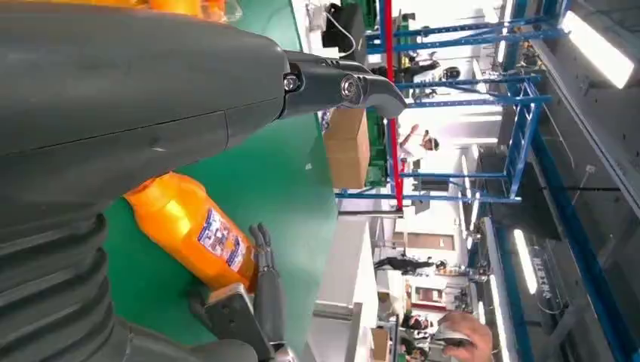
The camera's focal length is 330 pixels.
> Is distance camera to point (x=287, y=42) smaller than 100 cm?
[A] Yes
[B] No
[A] Yes
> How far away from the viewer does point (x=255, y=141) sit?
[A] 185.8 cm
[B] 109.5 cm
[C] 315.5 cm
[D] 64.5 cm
[D] 64.5 cm
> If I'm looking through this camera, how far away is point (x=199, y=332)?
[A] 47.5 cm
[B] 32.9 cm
[A] 47.5 cm
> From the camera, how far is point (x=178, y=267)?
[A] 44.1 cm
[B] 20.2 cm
[A] 44.1 cm
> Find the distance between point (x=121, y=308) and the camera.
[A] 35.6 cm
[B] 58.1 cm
[A] 35.6 cm
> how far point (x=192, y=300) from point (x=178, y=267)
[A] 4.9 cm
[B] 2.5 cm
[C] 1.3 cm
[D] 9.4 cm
[A] 4.9 cm
